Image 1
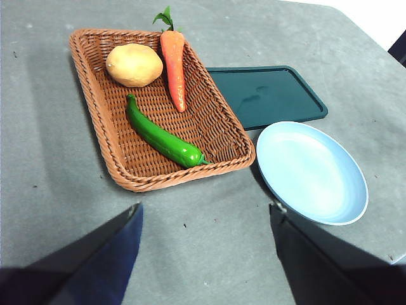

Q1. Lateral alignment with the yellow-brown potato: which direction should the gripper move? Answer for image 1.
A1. Left

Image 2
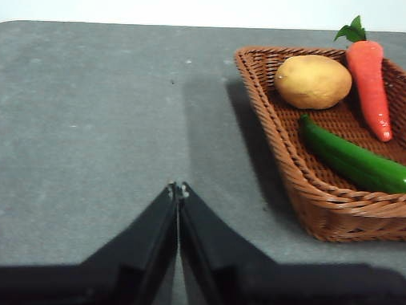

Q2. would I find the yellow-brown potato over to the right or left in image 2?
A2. Right

